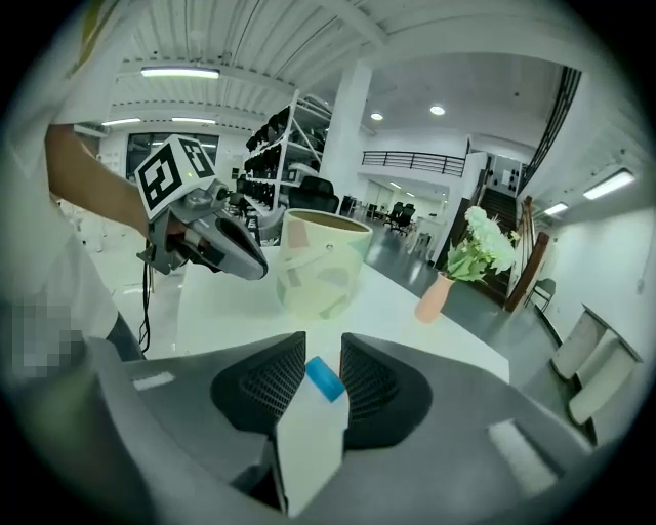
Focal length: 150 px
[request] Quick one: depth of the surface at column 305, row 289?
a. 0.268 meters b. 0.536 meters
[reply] a.
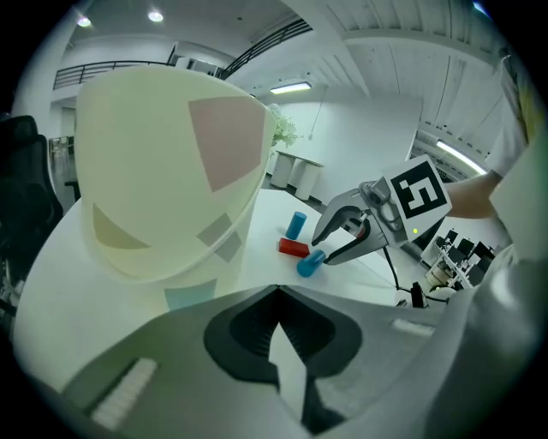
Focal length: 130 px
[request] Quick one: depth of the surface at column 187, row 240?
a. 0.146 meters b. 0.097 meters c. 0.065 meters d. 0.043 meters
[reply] c.
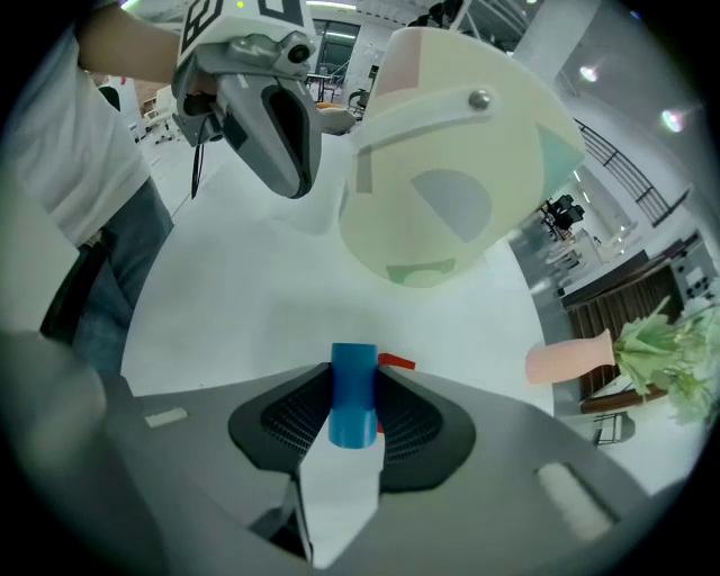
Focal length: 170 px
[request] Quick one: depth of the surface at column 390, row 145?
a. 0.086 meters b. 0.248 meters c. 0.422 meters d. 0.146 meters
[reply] a.
